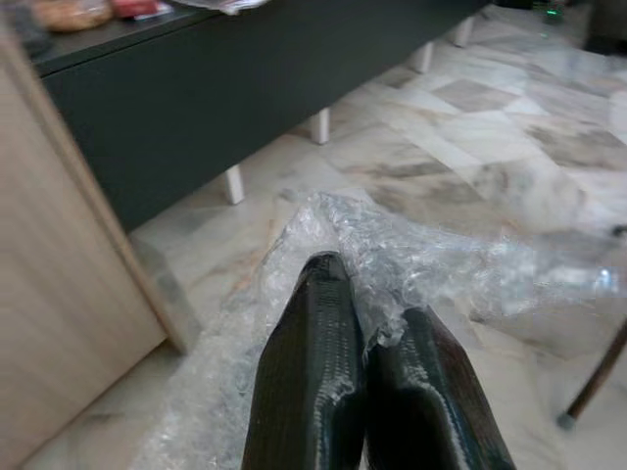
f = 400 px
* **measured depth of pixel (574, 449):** 74.6 cm
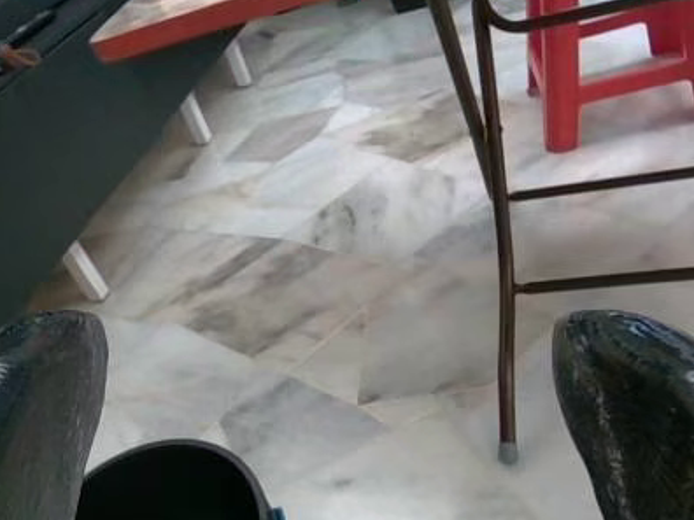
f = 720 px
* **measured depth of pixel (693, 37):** 140.4 cm
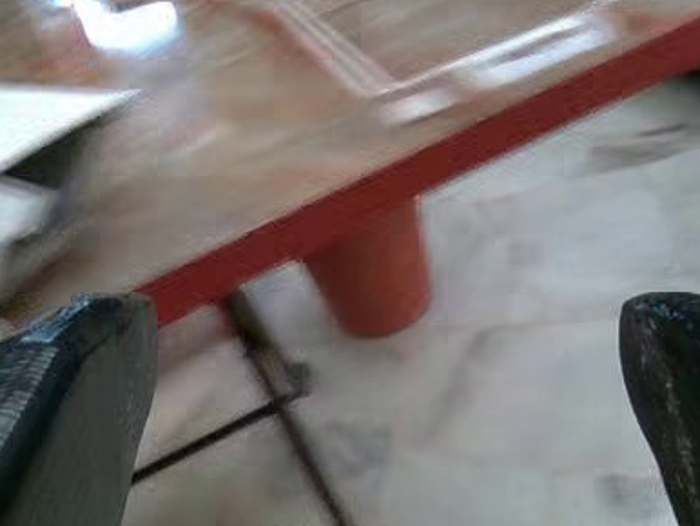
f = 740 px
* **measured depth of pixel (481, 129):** 25.8 cm
